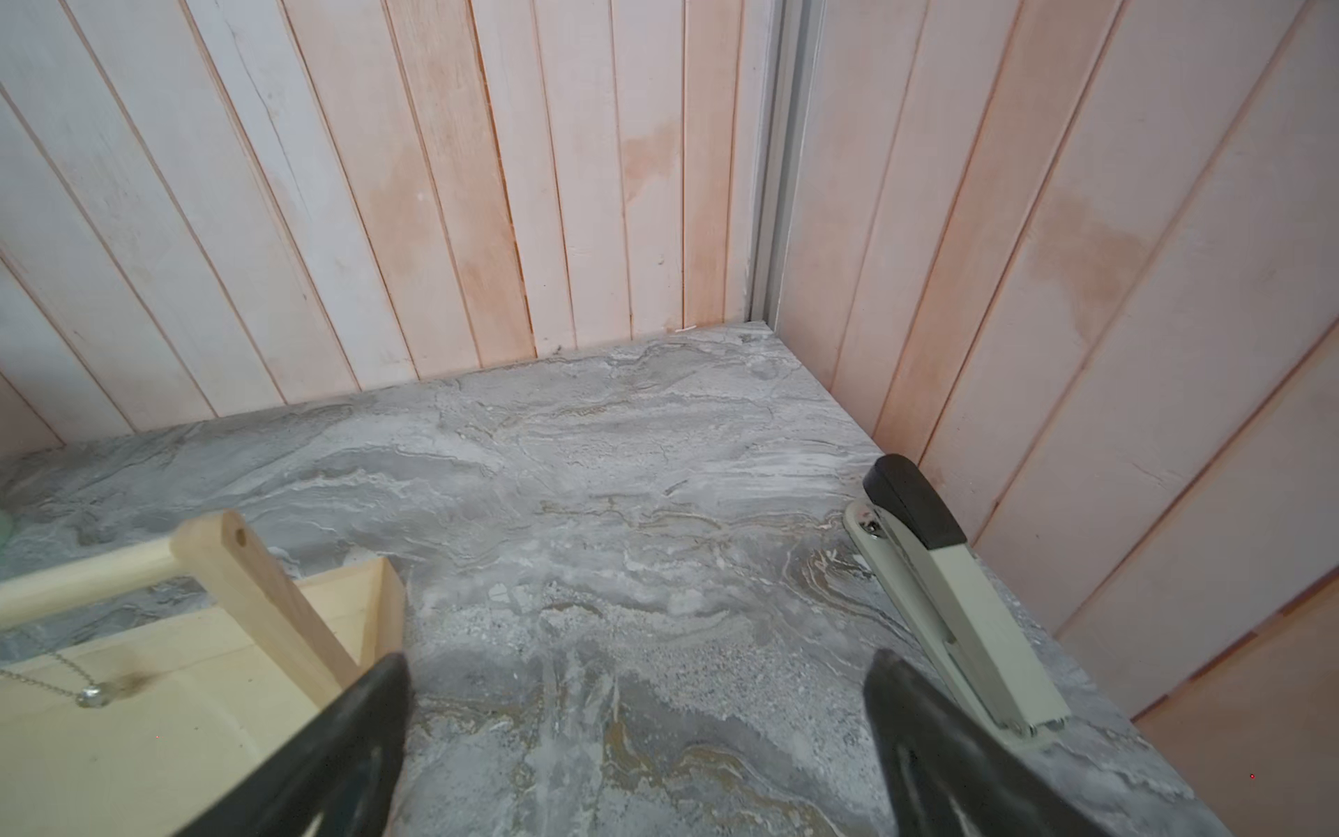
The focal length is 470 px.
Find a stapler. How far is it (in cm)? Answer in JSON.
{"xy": [904, 530], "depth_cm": 29.1}
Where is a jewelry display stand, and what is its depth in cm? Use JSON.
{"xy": [220, 678], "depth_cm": 28.5}
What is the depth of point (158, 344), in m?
0.461
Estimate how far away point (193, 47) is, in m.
0.363
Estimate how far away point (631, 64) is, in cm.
42.8
